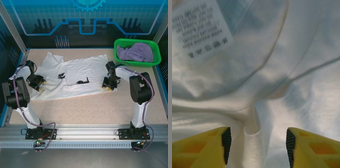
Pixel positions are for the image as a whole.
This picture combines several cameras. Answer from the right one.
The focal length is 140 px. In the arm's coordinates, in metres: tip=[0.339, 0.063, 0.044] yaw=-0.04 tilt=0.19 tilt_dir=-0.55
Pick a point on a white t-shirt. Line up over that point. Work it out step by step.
White t-shirt: at (312, 69)
Where the gripper would land: (251, 102)
Offset right in the picture: about 0.050 m
Offset up in the picture: about 0.028 m
Picture right, in the arm's axes = (cos(yaw), sin(yaw)) = (cos(-0.04), sin(-0.04)) = (0.999, -0.040)
Picture up, in the arm's axes = (-sin(yaw), cos(yaw)) = (0.040, 0.999)
Move = offset right * picture right + offset up * picture up = 0.050 * (0.999, -0.040) + 0.028 * (0.040, 0.999) = (0.051, 0.026) m
Goal = tip + move = (0.339, 0.063) + (0.051, 0.026) = (0.390, 0.089) m
Distance to move = sqrt(0.051^2 + 0.026^2) = 0.057 m
Lined up before moving (within 0.02 m)? 0.057 >= 0.02, so no
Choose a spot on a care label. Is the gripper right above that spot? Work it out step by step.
Care label: at (196, 29)
Where the gripper would land: (251, 102)
Offset right in the picture: about -0.033 m
Offset up in the picture: about 0.063 m
Picture right, in the arm's axes = (cos(yaw), sin(yaw)) = (cos(-0.04), sin(-0.04)) = (0.999, -0.040)
Picture up, in the arm's axes = (-sin(yaw), cos(yaw)) = (0.040, 0.999)
Move = offset right * picture right + offset up * picture up = -0.033 * (0.999, -0.040) + 0.063 * (0.040, 0.999) = (-0.030, 0.064) m
Goal = tip + move = (0.339, 0.063) + (-0.030, 0.064) = (0.309, 0.127) m
Distance to move = sqrt((-0.030)^2 + 0.064^2) = 0.071 m
Lined up (within 0.02 m)? 0.071 >= 0.02, so no
